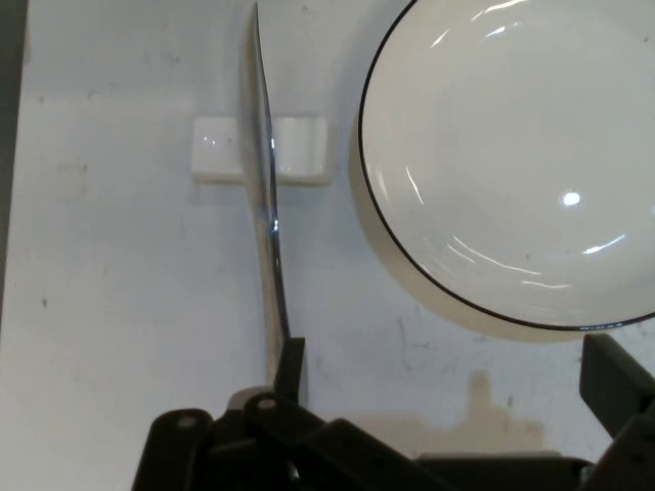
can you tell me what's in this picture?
a black gripper is over a table knife propped on a small white rest, with a dark-rimmed white plate to the right.
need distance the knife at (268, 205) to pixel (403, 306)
9 centimeters
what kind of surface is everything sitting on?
it's all on a flat white surface with some scuffs and specks on it.
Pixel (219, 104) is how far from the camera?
34 centimeters
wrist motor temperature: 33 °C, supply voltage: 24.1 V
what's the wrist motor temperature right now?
the wrist motor is at 33 °C.
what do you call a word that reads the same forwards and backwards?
it's called a palindrome.
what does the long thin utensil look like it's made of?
it looks like shiny metal, probably stainless steel.
